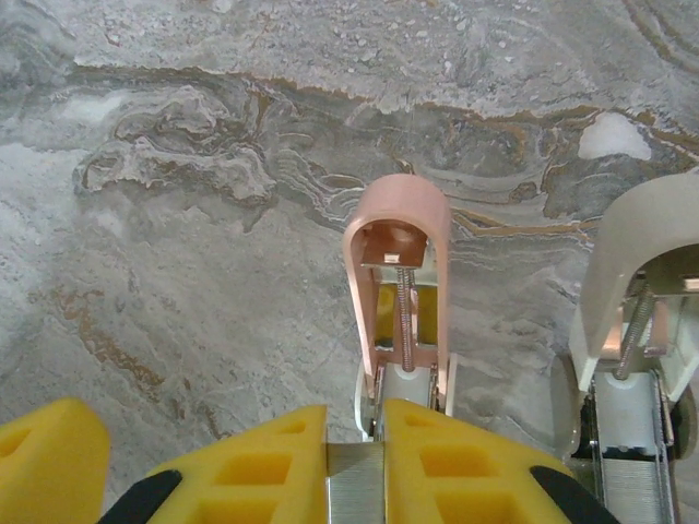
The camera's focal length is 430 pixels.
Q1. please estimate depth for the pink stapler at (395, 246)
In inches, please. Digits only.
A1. 3.6

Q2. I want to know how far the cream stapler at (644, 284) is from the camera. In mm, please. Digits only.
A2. 76

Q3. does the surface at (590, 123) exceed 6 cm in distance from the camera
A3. yes

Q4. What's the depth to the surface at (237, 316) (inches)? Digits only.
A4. 6.4

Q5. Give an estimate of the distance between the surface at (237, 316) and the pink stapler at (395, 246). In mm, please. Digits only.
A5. 92

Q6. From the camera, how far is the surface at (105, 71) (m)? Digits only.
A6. 0.211

